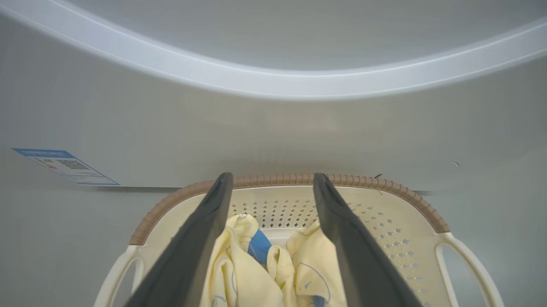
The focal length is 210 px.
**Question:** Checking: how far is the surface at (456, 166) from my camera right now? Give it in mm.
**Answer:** 220 mm.

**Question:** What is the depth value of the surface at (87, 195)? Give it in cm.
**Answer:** 31 cm.

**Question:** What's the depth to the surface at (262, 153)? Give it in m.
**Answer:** 0.20 m.

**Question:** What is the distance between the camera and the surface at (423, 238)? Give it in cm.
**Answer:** 20 cm.

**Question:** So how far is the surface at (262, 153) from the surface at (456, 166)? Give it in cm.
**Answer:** 21 cm.

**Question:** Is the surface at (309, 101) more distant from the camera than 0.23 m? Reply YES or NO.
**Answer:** NO.

